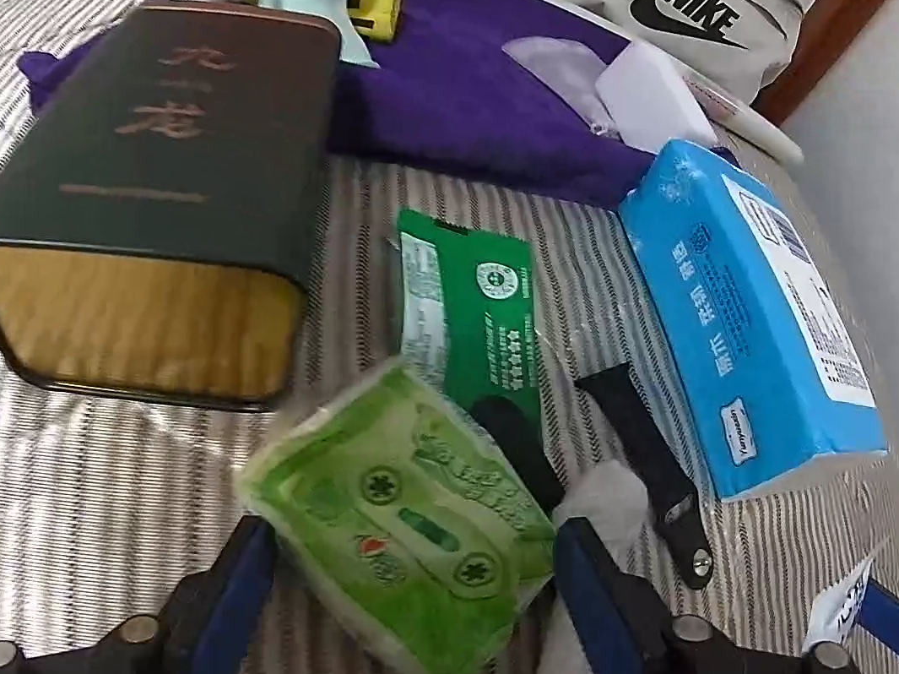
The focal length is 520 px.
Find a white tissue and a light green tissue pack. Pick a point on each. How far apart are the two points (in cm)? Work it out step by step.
White tissue: at (609, 497), depth ≈ 14.1 cm
Light green tissue pack: at (407, 520), depth ≈ 11.6 cm
Offset in the image plane ≈ 5.8 cm
Depth offset = 14.1 - 11.6 = 2.5 cm
Straight-line distance = √(offset in the image plane² + depth offset²) = √(5.8² + 2.5²) = 6.3 cm
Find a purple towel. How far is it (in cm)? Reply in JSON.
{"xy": [449, 100], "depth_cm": 18.2}
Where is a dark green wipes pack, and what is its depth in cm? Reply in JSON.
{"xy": [468, 299], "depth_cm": 17.5}
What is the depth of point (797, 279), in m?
0.175
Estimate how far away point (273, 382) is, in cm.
12.8
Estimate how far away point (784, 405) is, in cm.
14.8
